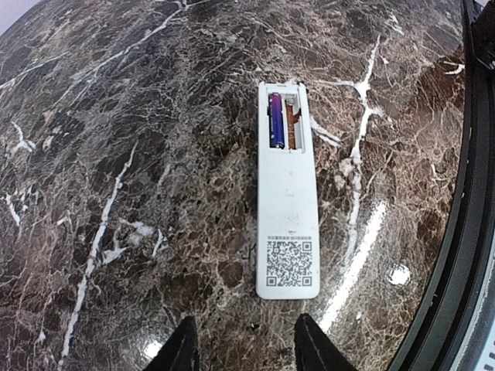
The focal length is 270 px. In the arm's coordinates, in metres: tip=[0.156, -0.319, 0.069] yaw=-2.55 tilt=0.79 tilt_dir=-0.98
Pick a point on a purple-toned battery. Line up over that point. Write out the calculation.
Purple-toned battery: at (277, 141)
Spot straight below the gripper: (246, 311)
Error right in the image: about 0.022 m
Error up in the image: about 0.104 m
Image right, in the arm's axes = (cos(yaw), sin(yaw)) = (cos(-2.55), sin(-2.55)) = (-0.830, -0.558)
Image up, in the arm's axes = (-sin(yaw), cos(yaw)) = (0.558, -0.830)
Move = error right * image right + error up * image up = 0.022 * (-0.830, -0.558) + 0.104 * (0.558, -0.830) = (0.040, -0.099) m
New position = tip + move = (0.156, -0.319) + (0.040, -0.099) = (0.196, -0.418) m
Length of the move = sqrt(0.040^2 + (-0.099)^2) = 0.107 m
Lined up to begin with (within 0.02 m)? 0.107 >= 0.02, so no
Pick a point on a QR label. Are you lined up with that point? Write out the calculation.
QR label: at (289, 258)
Spot straight below the gripper: (246, 311)
Error right in the image: about 0.024 m
Error up in the image: about 0.031 m
Image right, in the arm's axes = (cos(yaw), sin(yaw)) = (cos(-2.55), sin(-2.55)) = (-0.830, -0.558)
Image up, in the arm's axes = (-sin(yaw), cos(yaw)) = (0.558, -0.830)
Move = error right * image right + error up * image up = 0.024 * (-0.830, -0.558) + 0.031 * (0.558, -0.830) = (-0.003, -0.039) m
New position = tip + move = (0.156, -0.319) + (-0.003, -0.039) = (0.153, -0.358) m
Length of the move = sqrt((-0.003)^2 + (-0.039)^2) = 0.039 m
Lined up (within 0.02 m)? 0.039 >= 0.02, so no
